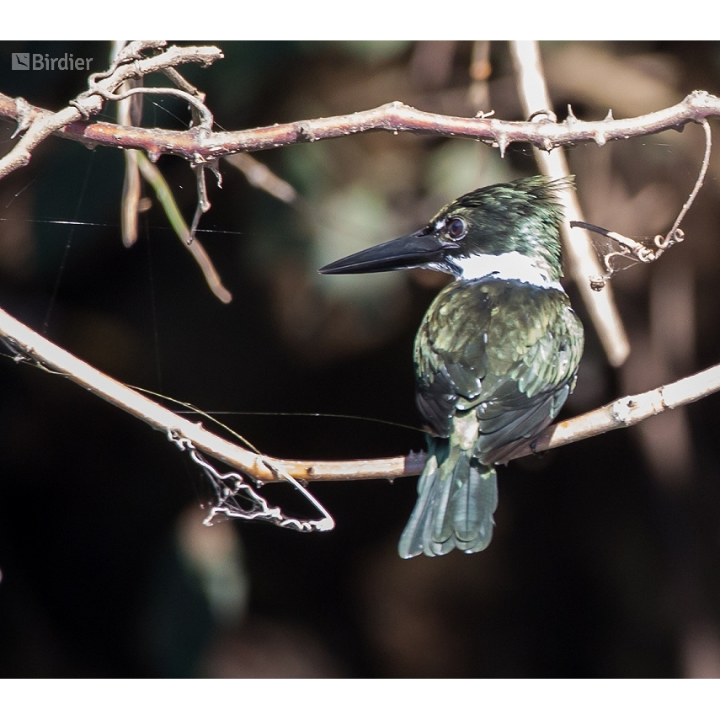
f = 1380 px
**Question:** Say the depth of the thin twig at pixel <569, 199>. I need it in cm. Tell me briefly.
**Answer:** 74.2 cm or so.

